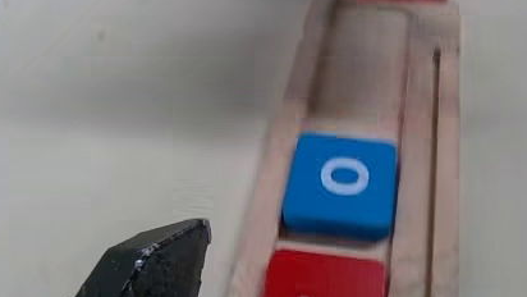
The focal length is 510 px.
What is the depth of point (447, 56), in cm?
18.9
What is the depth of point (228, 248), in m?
0.148
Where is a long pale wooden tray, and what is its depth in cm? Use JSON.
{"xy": [375, 74], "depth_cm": 18.6}
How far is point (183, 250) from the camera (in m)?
0.088
